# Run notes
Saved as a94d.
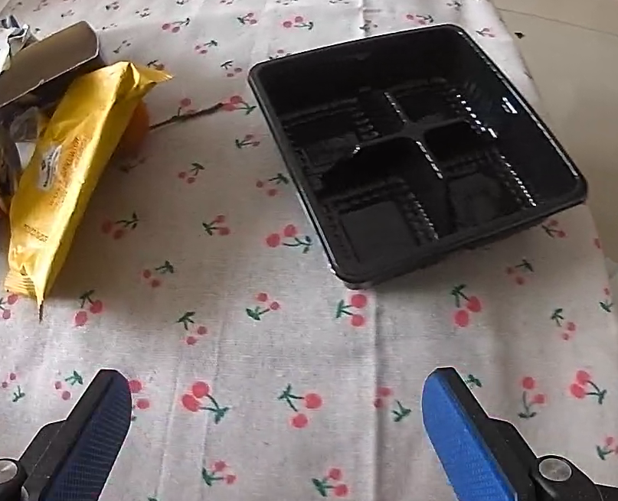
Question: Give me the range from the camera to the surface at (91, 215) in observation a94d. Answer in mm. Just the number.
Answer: 210

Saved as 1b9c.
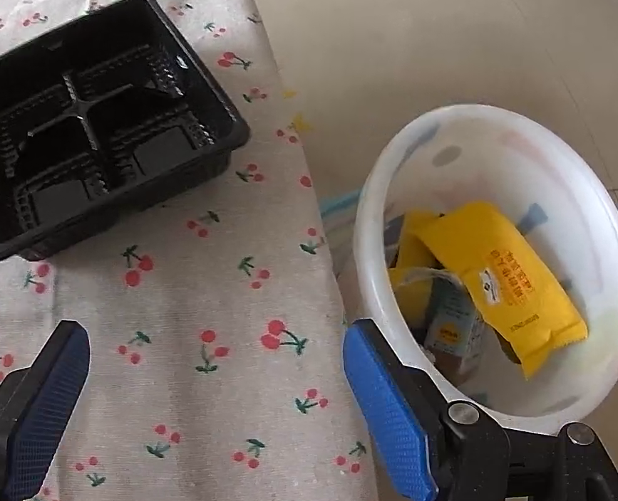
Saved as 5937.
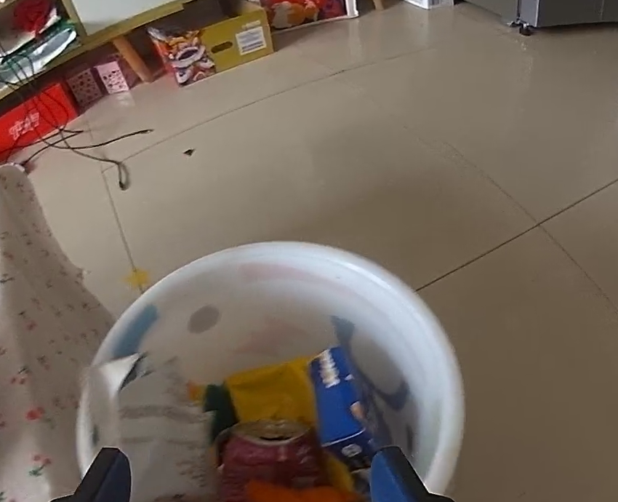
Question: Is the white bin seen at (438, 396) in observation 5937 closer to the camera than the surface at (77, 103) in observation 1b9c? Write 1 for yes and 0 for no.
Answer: 0

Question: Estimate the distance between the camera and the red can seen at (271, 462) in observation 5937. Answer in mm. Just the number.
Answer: 236

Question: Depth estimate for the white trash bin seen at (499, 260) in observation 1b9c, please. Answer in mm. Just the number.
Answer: 270

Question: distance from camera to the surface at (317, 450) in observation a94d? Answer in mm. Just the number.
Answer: 159

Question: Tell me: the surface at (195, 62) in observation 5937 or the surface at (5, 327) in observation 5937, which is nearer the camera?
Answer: surface at (5, 327) in observation 5937

